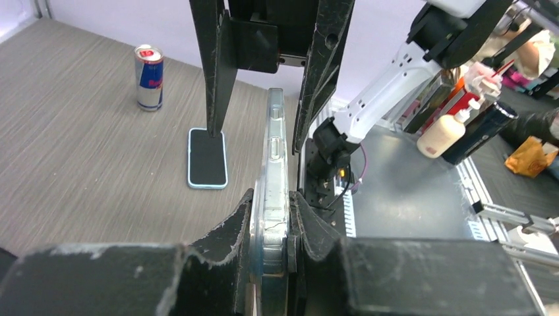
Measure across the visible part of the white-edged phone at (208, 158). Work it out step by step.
Actual size ≈ 7.7 cm
Edge pixels: (187, 158), (225, 158)
Size in the image = 225 - 187 = 38 px
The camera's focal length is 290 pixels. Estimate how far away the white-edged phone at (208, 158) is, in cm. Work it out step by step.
Depth = focal length · actual size / size in the image = 290 · 7.7 / 38 = 58.8 cm
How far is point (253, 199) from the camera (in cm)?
12.0
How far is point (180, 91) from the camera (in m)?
0.706
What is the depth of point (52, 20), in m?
0.728
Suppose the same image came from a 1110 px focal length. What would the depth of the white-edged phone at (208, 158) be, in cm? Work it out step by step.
Depth = focal length · actual size / size in the image = 1110 · 7.7 / 38 = 224.9 cm
